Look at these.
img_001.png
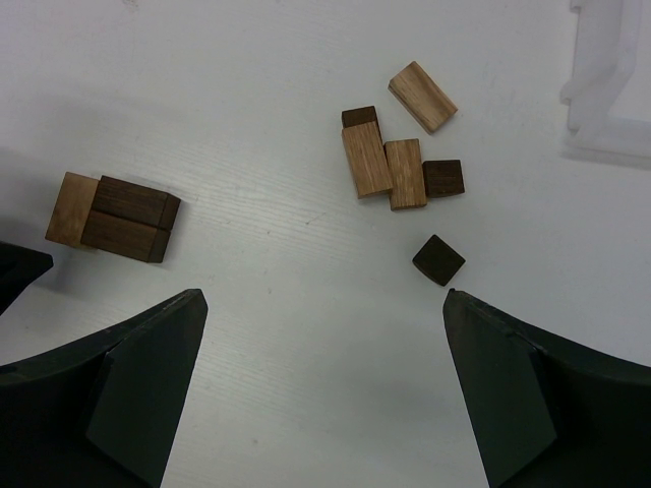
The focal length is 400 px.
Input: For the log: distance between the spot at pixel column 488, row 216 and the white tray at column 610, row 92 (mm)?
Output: About 130mm, straight-line.
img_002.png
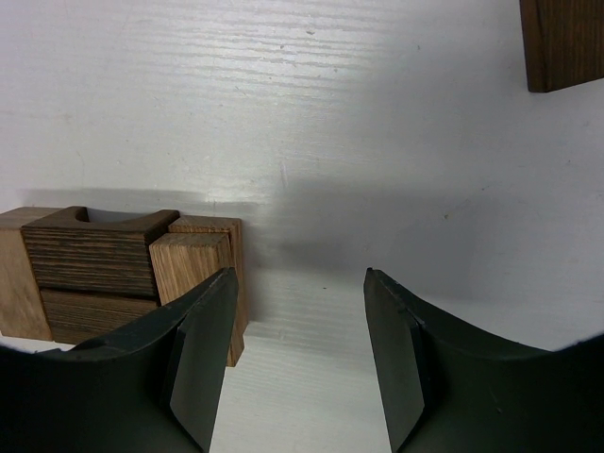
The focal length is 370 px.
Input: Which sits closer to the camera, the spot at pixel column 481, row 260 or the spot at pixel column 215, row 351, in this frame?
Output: The spot at pixel column 215, row 351, it seems.
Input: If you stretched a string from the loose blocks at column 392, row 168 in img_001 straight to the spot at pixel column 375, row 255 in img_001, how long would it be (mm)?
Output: Looks like 77mm.
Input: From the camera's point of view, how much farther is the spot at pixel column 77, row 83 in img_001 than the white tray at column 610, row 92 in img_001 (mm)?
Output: Approximately 61mm.
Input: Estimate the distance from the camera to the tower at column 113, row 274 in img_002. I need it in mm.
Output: The camera is 157mm from the tower at column 113, row 274 in img_002.
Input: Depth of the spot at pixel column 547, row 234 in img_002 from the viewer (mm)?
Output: It's roughly 149mm from the lens.
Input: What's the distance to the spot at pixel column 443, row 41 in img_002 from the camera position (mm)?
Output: Estimated at 132mm.
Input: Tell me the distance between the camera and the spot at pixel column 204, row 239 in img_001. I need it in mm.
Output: Approximately 356mm.
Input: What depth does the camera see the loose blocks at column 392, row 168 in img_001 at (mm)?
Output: About 346mm.
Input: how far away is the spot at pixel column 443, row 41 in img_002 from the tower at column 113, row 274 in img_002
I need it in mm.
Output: approx 159mm
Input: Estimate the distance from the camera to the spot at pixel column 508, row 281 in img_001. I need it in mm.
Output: The spot at pixel column 508, row 281 in img_001 sits about 352mm away.
